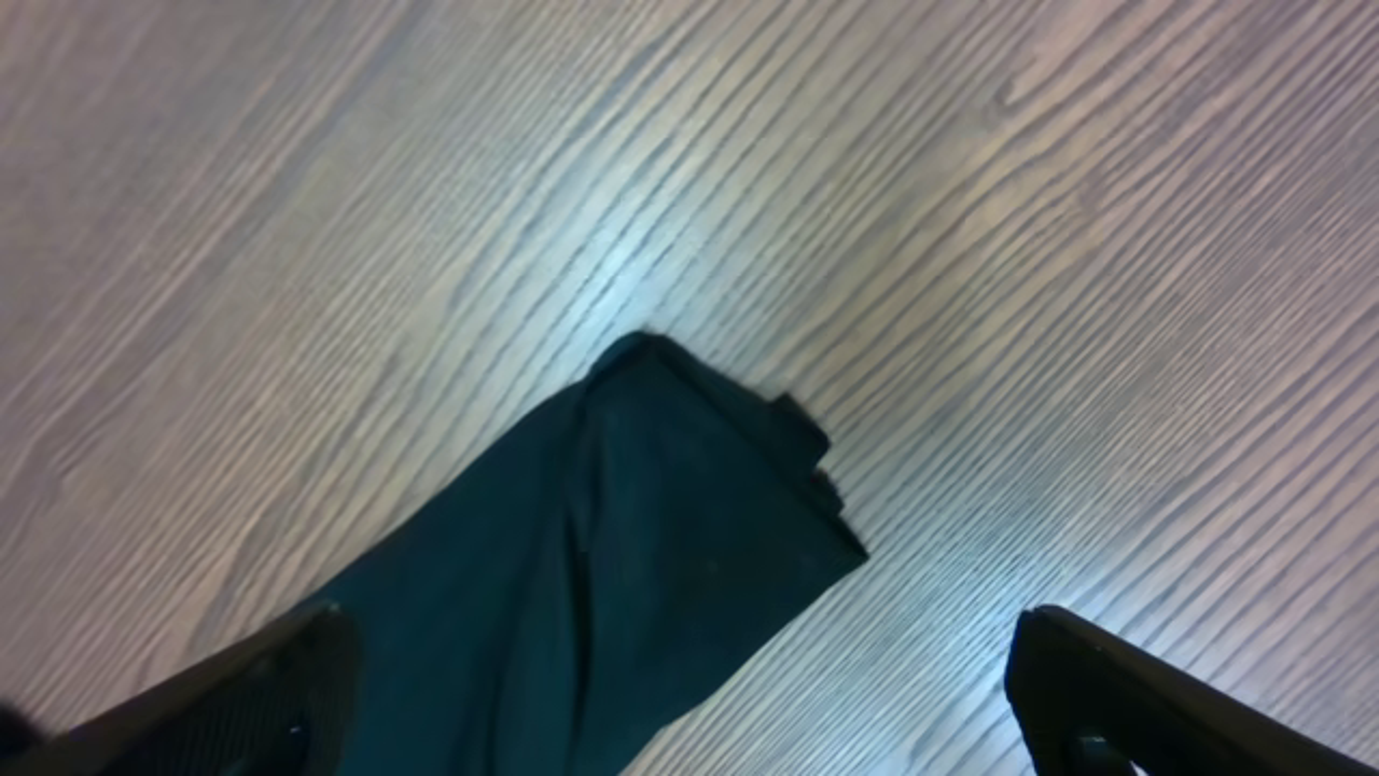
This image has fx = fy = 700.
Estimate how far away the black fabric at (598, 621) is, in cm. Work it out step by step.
Real size ~ 14.3 cm
Opposite edges: (468, 468), (678, 716)
Size in the image = sqrt((678 - 468)**2 + (716 - 468)**2) = 325 px
Depth = focal length * real size / size in the image = 700 * 14.3 / 325 = 30.8 cm
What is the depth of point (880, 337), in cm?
28.8
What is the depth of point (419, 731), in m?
0.320
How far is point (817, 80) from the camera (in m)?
0.279
